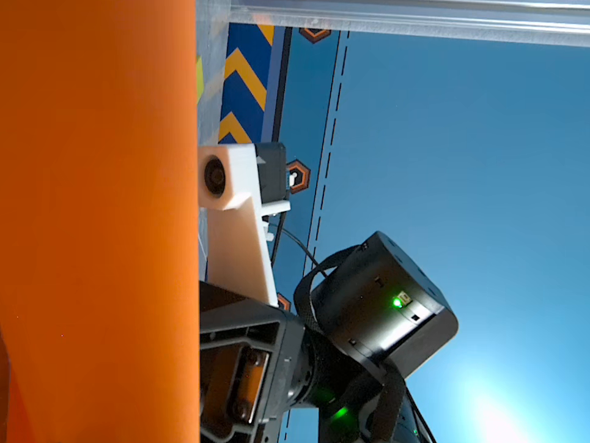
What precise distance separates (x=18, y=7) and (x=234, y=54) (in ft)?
1.80

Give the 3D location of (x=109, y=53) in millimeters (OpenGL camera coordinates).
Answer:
(-39, 33, -82)

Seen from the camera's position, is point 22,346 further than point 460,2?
No

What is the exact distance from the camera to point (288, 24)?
1.896 ft

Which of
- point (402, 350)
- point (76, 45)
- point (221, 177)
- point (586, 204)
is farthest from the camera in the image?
point (586, 204)

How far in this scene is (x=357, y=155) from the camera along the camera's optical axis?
61.5 cm

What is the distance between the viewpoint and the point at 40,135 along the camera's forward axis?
0.270 ft

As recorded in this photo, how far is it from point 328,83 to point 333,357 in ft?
1.38

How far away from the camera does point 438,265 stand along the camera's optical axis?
0.64 m

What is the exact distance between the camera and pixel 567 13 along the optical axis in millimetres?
554

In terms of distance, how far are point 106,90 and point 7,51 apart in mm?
24

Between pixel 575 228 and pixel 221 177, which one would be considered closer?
pixel 221 177

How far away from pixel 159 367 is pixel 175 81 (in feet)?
0.20

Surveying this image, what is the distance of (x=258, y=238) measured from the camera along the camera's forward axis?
21.3 cm

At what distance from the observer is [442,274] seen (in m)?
0.64

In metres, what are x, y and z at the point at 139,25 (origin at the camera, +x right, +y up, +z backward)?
(-0.033, 0.039, -0.083)

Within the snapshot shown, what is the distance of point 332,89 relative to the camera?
0.60 meters

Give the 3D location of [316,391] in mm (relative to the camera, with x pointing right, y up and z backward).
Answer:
(11, -102, -265)

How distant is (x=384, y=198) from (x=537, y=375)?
324 millimetres

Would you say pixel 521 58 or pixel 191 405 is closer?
pixel 191 405

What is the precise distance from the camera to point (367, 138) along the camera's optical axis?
0.61 m

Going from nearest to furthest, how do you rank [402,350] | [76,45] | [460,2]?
[76,45]
[402,350]
[460,2]

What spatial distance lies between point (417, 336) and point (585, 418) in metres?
0.57
